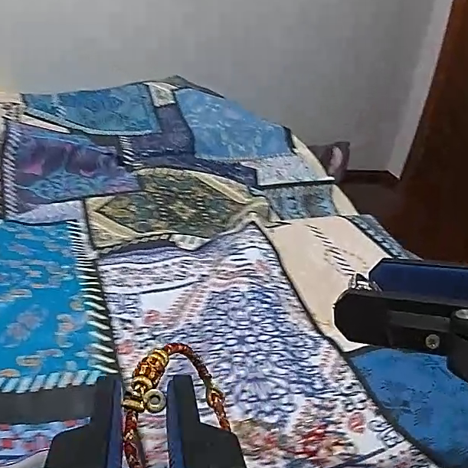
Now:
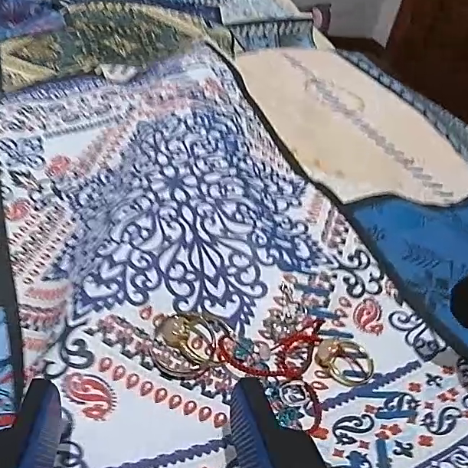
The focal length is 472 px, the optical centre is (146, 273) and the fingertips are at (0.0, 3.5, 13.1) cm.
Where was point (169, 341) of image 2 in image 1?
[241, 435]
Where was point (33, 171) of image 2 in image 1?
[134, 320]
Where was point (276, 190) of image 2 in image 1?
[303, 344]
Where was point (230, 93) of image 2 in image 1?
[273, 271]
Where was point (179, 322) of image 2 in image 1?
[246, 425]
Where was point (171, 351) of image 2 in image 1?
[242, 441]
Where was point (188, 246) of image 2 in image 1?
[250, 381]
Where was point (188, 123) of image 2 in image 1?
[246, 297]
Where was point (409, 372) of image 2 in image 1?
[378, 454]
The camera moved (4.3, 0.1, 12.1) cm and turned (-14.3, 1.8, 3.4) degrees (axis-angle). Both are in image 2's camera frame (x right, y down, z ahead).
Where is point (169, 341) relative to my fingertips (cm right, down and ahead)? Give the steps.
Match in image 1: (241, 435)
Lens distortion: too large to triangulate
Depth by eye ≈ 15.9 cm
Right of the camera = (x − centre x) × depth / focal length = (169 − 146) × 15.9 / 472 = 0.8 cm
Down from the camera = (y − centre y) × depth / focal length = (341 − 273) × 15.9 / 472 = 2.3 cm
Offset = (right, down, depth) − fingertips = (0.8, 2.3, 15.9) − (0.0, 3.5, 13.1) = (0.8, -1.2, 2.8) cm
Would closing now pinch that exact spot? no
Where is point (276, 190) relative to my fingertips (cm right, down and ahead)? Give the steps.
Match in image 1: (303, 344)
Lens distortion: too large to triangulate
Depth by eye ≈ 22.0 cm
Right of the camera ≈ 6.3 cm
Down from the camera ≈ -4.0 cm
Offset = (right, down, depth) − fingertips = (6.3, -4.0, 22.0) − (0.0, 3.5, 13.1) = (6.3, -7.5, 8.9) cm
Would closing now pinch that exact spot? no
